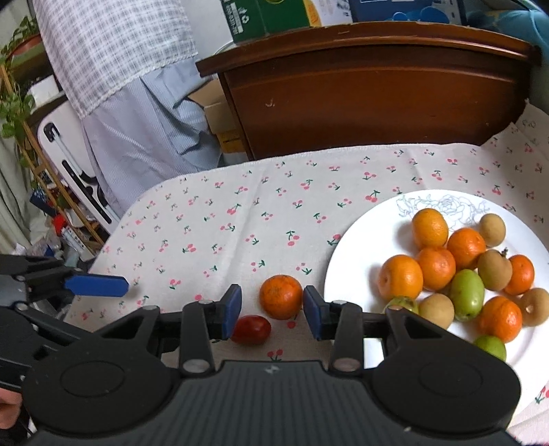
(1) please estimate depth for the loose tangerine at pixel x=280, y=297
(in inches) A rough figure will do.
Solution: 7in
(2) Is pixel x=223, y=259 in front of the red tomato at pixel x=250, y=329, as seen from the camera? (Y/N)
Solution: N
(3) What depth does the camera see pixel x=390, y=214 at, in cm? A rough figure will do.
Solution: 21cm
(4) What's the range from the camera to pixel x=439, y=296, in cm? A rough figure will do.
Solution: 13cm
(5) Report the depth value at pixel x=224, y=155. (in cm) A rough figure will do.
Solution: 62cm
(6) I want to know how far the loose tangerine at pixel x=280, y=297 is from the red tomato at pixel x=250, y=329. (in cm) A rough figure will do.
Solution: 3cm
